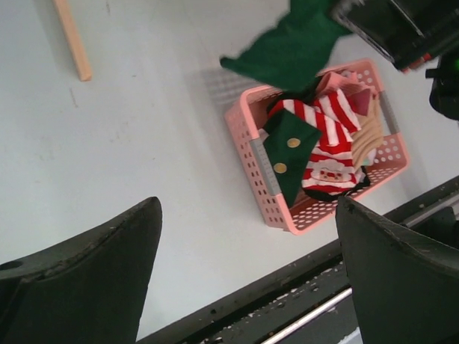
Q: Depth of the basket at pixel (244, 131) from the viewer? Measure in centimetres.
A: 45.8 cm
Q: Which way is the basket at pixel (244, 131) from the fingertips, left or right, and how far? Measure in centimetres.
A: Left by 0.8 cm
